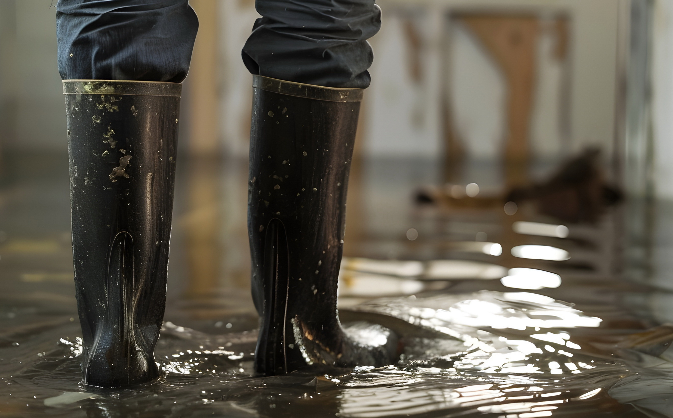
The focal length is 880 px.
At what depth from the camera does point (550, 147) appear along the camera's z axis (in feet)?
15.3

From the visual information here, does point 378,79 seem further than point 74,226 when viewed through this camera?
Yes

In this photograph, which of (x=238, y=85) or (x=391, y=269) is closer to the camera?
(x=391, y=269)

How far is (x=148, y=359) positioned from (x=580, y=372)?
40 cm

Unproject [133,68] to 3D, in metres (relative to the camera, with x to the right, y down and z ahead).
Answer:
(-0.17, -0.12, 0.74)

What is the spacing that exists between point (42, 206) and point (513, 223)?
3.84 ft

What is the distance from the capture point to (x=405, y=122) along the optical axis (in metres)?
4.64

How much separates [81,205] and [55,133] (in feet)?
11.9

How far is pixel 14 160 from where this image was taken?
3.69 metres

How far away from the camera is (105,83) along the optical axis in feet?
2.44

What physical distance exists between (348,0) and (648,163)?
201 cm

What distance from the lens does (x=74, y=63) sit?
75cm

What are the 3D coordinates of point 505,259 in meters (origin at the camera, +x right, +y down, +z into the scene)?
(0.29, 0.09, 1.55)

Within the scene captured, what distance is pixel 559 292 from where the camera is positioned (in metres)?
1.27

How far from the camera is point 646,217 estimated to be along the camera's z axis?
7.21ft

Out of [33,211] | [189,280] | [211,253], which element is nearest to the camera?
[189,280]

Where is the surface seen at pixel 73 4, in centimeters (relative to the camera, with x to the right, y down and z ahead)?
(-23, -18, 75)

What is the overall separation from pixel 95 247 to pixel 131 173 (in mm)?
72

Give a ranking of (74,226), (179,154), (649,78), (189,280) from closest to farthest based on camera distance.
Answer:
(74,226)
(189,280)
(649,78)
(179,154)

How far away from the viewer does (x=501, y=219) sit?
2.13 m

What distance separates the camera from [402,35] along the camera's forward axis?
457 cm

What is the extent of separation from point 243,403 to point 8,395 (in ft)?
0.65

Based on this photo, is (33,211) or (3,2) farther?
(3,2)
